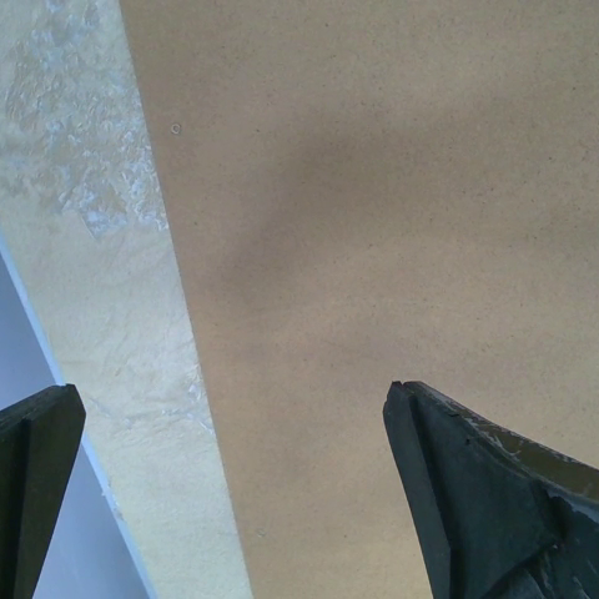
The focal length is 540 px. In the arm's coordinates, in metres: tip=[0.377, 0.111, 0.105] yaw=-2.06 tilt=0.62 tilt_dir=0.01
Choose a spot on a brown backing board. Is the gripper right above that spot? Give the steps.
Brown backing board: at (472, 177)
Where the gripper would land: (312, 308)
Offset right in the image: about 0.059 m
Offset up in the image: about 0.056 m
Image right, in the arm's axes = (cos(yaw), sin(yaw)) = (cos(-2.06), sin(-2.06)) = (-0.470, -0.883)
Image up, in the arm's axes = (-sin(yaw), cos(yaw)) = (0.883, -0.470)
Move = offset right * image right + offset up * image up = 0.059 * (-0.470, -0.883) + 0.056 * (0.883, -0.470) = (0.022, -0.078) m
New position = tip + move = (0.377, 0.111) + (0.022, -0.078) = (0.399, 0.033) m
Distance to move = sqrt(0.022^2 + (-0.078)^2) = 0.081 m
Lined up (within 0.02 m)? 0.081 >= 0.02, so no
